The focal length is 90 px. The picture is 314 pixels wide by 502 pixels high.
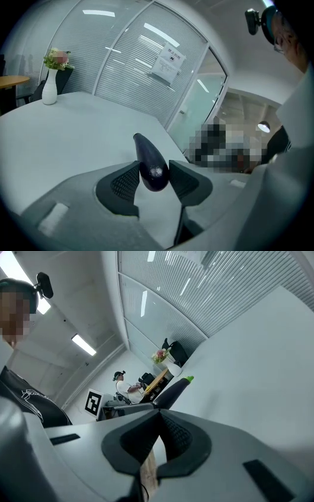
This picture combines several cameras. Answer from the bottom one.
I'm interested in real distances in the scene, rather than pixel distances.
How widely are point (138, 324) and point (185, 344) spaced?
1223mm

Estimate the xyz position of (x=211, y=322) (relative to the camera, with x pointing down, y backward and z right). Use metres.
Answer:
(-0.543, -0.727, 0.564)

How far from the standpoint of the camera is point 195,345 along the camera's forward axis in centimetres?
113.8

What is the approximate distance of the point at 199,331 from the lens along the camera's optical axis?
2.964ft

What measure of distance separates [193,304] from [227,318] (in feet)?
1.232

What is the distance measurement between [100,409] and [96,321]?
387.8 centimetres

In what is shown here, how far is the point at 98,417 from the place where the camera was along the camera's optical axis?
0.197 m

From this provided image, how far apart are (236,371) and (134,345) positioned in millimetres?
3475

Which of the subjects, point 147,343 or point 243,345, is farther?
point 147,343

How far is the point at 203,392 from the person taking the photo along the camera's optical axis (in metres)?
0.357

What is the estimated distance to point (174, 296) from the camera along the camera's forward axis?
0.751 metres

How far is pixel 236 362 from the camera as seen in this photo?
27.2cm

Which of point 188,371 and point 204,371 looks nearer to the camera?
point 204,371

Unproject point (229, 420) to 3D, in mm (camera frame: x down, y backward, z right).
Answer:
(113, -172, 174)

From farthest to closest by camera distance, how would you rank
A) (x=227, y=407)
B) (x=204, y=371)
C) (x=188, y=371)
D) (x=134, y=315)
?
(x=134, y=315) → (x=188, y=371) → (x=204, y=371) → (x=227, y=407)

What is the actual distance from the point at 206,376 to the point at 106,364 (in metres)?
4.693

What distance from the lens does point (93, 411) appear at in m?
0.204

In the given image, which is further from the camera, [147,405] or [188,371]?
[188,371]

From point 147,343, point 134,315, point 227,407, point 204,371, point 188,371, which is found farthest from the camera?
point 147,343

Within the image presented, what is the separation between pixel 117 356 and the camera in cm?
429.6

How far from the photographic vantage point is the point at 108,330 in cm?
349.1

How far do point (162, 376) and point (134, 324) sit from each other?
1.431 metres

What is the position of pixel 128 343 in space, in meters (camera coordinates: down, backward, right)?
(-1.362, -3.526, -1.197)
